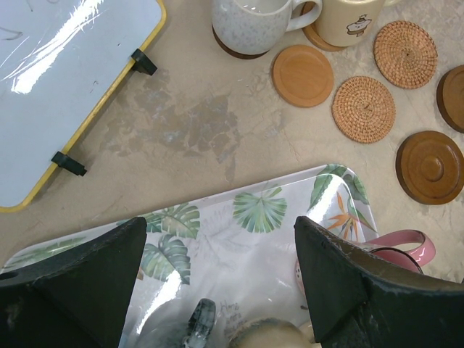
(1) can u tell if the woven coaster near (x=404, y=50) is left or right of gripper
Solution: Right
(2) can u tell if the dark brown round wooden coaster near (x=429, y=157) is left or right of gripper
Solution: Right
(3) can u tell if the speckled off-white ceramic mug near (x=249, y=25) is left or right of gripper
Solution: Right
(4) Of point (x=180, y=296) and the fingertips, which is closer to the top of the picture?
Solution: The fingertips
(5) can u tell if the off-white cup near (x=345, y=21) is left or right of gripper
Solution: Right
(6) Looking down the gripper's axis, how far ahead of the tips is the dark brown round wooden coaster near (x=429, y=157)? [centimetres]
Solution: 21.3 centimetres
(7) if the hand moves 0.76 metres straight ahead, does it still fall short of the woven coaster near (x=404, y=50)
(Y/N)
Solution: N
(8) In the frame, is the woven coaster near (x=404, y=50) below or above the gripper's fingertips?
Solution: Above
